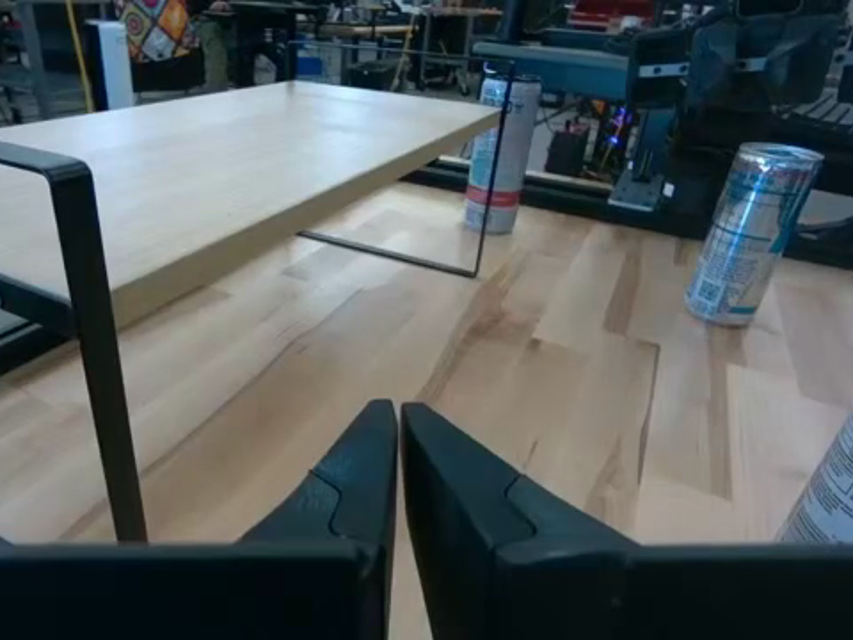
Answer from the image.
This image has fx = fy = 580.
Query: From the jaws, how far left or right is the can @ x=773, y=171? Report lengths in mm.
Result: Close to 291 millimetres right.
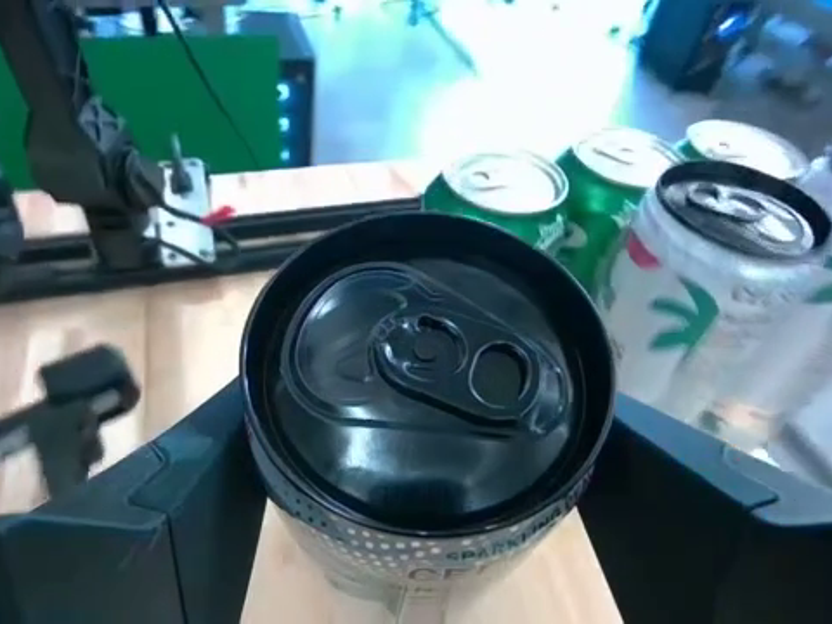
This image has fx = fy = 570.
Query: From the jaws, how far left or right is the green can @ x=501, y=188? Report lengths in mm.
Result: Close to 42 millimetres right.
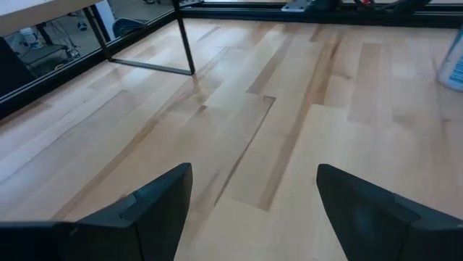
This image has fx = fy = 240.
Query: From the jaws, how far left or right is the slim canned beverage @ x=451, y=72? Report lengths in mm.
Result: Close to 243 millimetres right.
